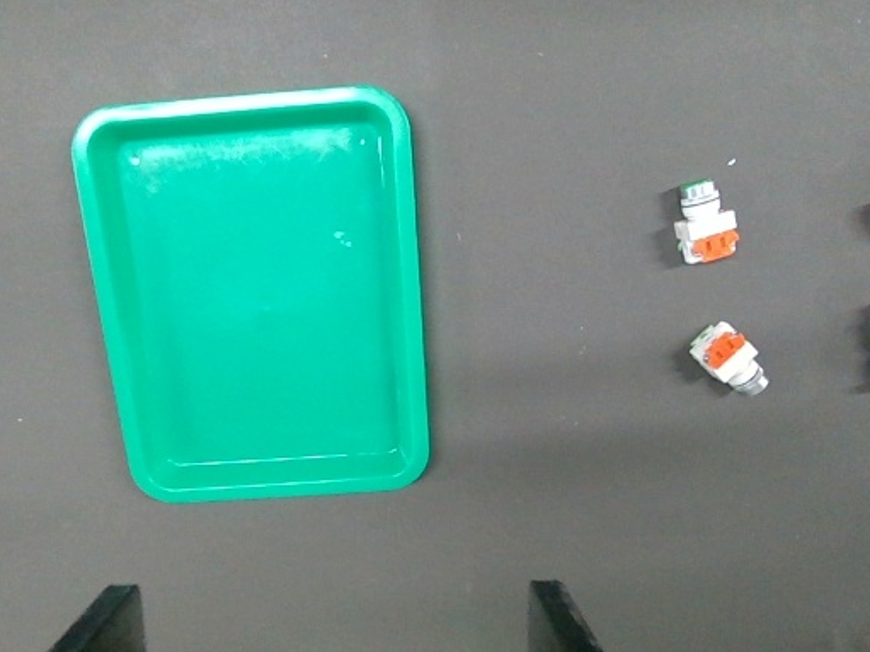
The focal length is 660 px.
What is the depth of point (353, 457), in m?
0.60
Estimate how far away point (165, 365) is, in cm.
58.1
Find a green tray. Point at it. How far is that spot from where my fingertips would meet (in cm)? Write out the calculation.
Where the fingertips would meet: pixel (338, 626), depth ≈ 16.4 cm
Green tray: pixel (251, 220), depth ≈ 54.7 cm
Forward = object depth − fingertip depth = 54.7 − 16.4 = 38.3 cm
Right of the fingertips ≈ -9.6 cm
Down from the fingertips ≈ -19.2 cm
Total distance = √(forward² + right² + down²) = √(38.3² + (-9.6)² + (-19.2)²) = 43.9 cm
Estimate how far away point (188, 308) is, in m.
0.57
